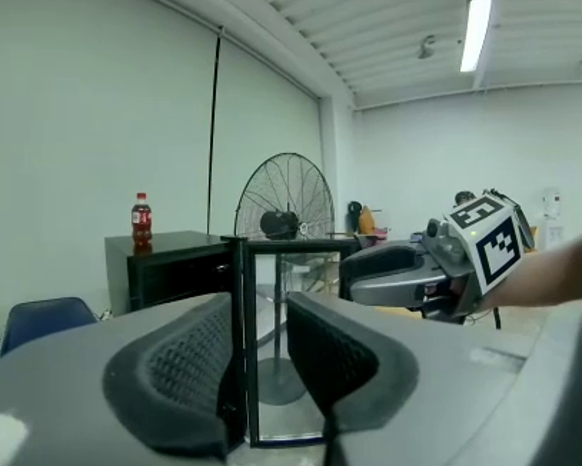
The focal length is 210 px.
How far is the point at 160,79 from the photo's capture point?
0.939 meters

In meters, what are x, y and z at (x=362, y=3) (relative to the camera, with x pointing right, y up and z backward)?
(0.754, 2.022, -1.269)

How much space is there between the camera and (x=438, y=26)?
4.709 feet

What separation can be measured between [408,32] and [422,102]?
1.526 meters

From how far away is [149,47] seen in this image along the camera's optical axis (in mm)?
817

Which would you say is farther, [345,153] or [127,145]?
[345,153]

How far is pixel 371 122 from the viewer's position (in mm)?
3296

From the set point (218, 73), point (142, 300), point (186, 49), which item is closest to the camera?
point (142, 300)

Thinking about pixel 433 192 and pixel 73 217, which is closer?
pixel 73 217

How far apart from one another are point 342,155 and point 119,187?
2.704 meters

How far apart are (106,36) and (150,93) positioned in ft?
1.426

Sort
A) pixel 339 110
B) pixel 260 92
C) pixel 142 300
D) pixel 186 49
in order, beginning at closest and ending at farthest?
pixel 142 300 → pixel 186 49 → pixel 260 92 → pixel 339 110

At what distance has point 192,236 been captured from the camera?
2.538ft

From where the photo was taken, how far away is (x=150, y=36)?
0.797 meters

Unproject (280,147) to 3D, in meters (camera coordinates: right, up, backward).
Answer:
(-0.088, 0.837, -2.018)

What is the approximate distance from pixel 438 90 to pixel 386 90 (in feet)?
2.700

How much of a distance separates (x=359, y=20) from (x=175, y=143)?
2.170m

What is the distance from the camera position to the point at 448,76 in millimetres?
2394

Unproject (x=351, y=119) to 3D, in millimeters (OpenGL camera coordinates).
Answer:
(1043, 1832, -3220)

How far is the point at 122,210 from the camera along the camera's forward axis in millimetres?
926

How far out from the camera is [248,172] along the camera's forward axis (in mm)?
1670

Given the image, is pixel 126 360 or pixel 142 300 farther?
pixel 142 300

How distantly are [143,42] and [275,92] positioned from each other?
4.407 feet
